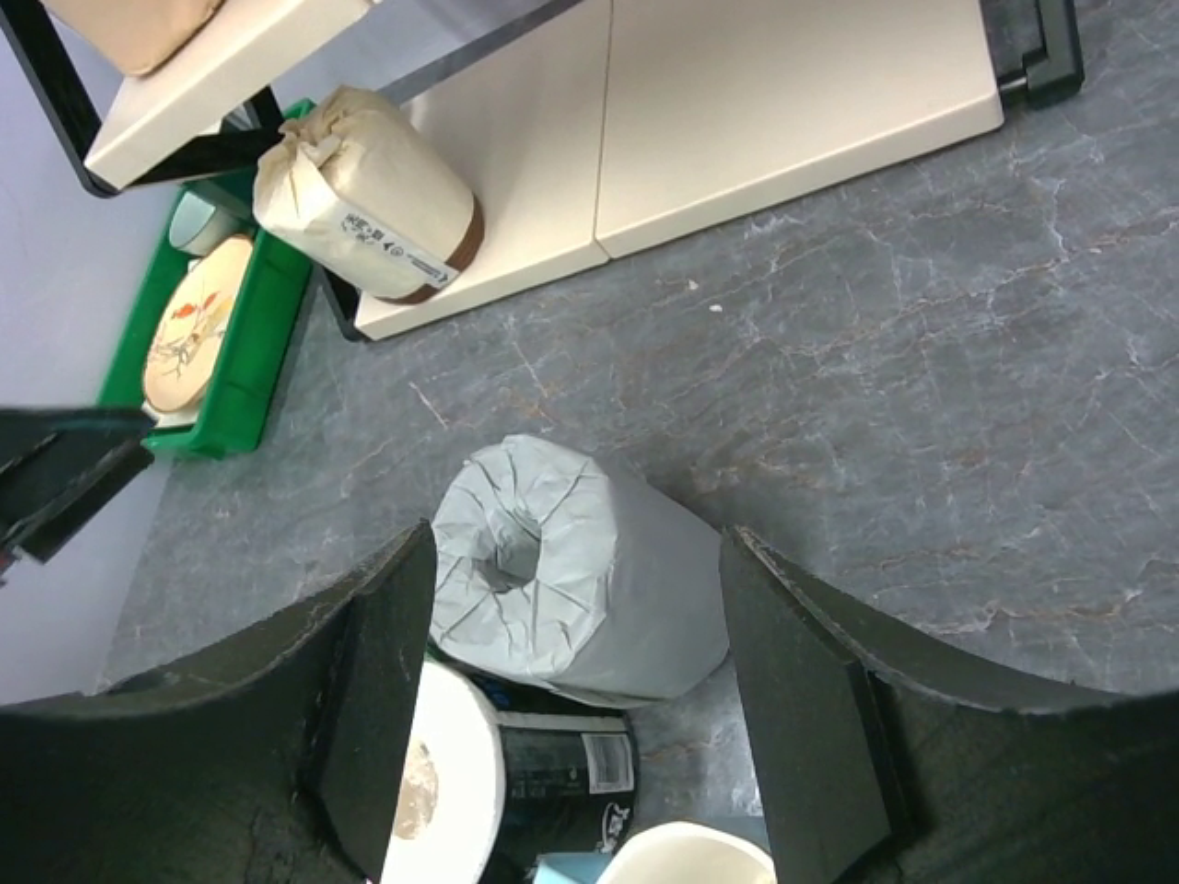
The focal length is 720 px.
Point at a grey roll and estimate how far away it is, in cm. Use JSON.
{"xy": [581, 590], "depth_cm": 26.8}
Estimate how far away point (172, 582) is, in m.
0.658
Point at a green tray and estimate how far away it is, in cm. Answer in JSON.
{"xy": [271, 345], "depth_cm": 66.9}
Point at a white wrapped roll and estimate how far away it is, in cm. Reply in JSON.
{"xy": [369, 194], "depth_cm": 44.7}
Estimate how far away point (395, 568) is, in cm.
12.0
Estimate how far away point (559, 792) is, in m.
0.298
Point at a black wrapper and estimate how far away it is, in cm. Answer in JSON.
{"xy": [553, 778], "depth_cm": 29.5}
